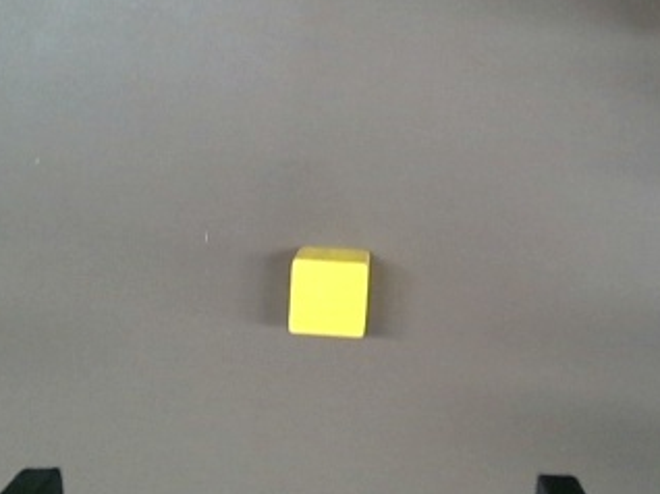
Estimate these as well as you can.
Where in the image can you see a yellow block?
x=331, y=291

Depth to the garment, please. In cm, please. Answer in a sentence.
I don't see the garment anywhere in the frame.

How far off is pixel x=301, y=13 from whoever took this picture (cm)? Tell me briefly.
53.9 cm, roughly.

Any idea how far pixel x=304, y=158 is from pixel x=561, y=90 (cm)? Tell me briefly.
Approximately 18.1 cm.

